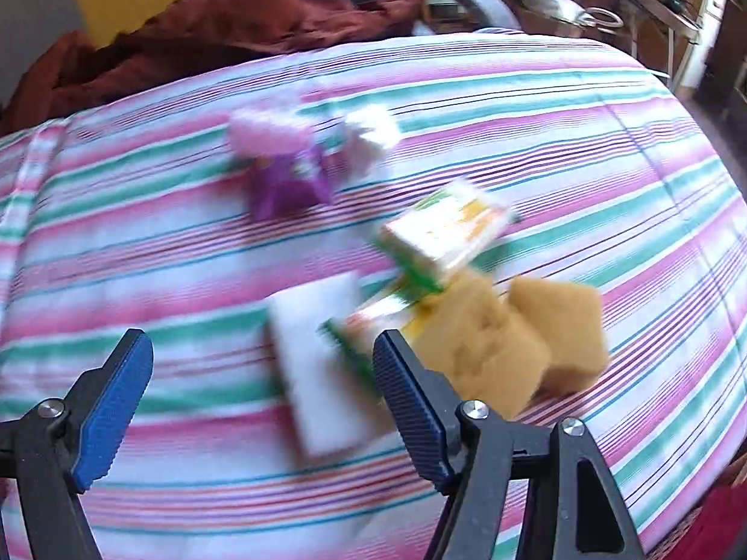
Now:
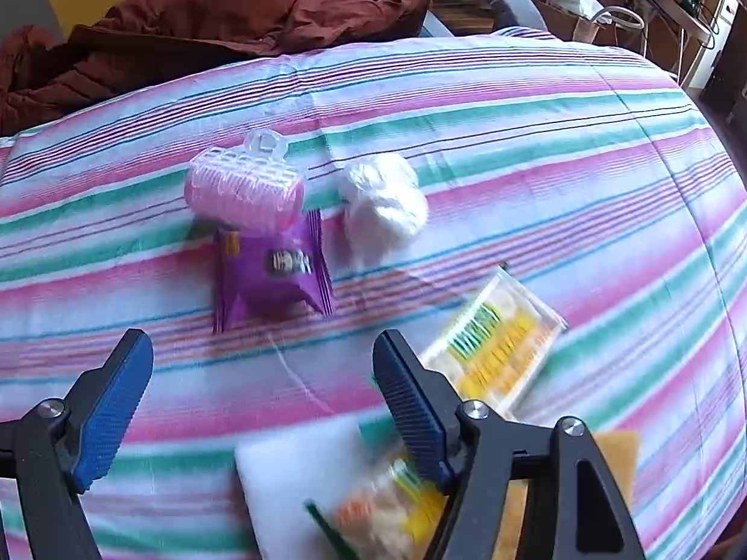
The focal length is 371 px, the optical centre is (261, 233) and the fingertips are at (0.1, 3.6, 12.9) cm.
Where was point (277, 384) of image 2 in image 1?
[296, 261]
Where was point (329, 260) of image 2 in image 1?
[332, 179]
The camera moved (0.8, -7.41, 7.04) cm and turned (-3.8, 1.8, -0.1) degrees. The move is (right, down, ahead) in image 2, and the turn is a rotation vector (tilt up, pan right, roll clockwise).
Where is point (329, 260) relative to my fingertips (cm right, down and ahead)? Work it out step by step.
Same point in image 1: (332, 179)
Lens distortion: small
Without the rotation = (332, 179) rotated by (3.8, -1.8, 0.1) degrees = (321, 154)
Shift in y = 154 − 260 = -106 px
Pixels from centre = 154 − 233 = -79 px
Depth = (focal length × move down − pixels from centre × move ahead) / shift = (371 × (-7.41) − (-79) × 7.04) / (-106) = (-2749.11 − (-556.16)) / (-106) = -2192.95 / (-106) = 20.7 cm
Right of the camera = (x − centre x) × depth / focal length = (329 − 261) × 20.7 / 371 = 3.8 cm
Down from the camera = (y − centre y) × depth / focal length = (260 − 233) × 20.7 / 371 = 1.5 cm
Offset = (right, down, depth) − fingertips = (3.8, 1.5, 20.7) − (0.1, 3.6, 12.9) = (3.7, -2.1, 7.8) cm
Between the fingers? no
